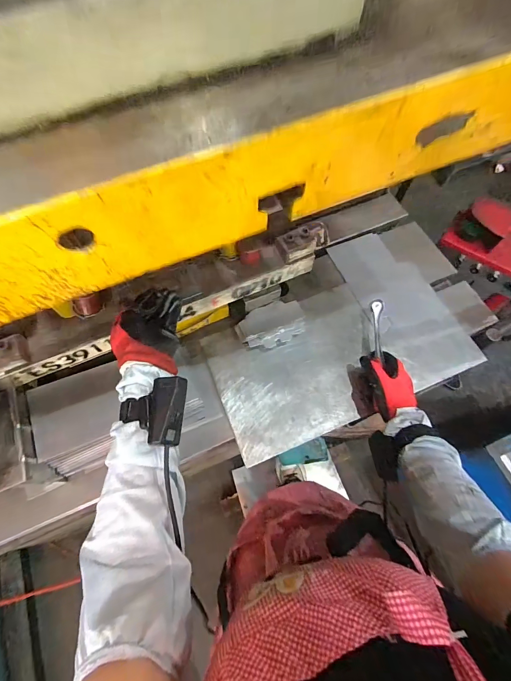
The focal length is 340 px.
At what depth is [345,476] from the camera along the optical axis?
1.451 m

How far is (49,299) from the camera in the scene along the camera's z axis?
250 millimetres

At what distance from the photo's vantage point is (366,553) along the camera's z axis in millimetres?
461

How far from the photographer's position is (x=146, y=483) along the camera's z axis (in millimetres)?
353

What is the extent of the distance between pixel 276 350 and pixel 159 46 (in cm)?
53.7

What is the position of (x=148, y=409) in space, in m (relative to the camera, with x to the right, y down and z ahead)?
(-0.115, 0.073, 0.365)

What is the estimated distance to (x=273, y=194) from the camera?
25.3 centimetres

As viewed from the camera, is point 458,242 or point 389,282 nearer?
point 389,282

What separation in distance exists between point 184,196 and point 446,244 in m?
1.198

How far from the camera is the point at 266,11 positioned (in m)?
0.208

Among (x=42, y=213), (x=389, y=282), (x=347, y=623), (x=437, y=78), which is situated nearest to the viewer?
(x=42, y=213)

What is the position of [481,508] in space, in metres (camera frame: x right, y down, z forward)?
(0.253, 0.185, 0.404)

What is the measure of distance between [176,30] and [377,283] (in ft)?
2.085

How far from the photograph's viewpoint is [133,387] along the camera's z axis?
1.290 feet

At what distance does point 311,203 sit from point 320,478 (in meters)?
1.315

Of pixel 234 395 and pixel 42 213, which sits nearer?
pixel 42 213

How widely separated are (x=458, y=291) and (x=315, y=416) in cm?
44.9

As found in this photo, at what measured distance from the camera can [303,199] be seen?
0.896ft

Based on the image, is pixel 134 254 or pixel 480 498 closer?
pixel 134 254

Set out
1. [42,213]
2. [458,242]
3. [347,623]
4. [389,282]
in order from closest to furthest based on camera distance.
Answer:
1. [42,213]
2. [347,623]
3. [389,282]
4. [458,242]

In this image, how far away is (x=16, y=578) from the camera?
126.0 centimetres

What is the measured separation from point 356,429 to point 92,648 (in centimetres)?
115.4

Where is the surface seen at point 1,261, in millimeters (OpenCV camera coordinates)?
(-161, -51, 205)
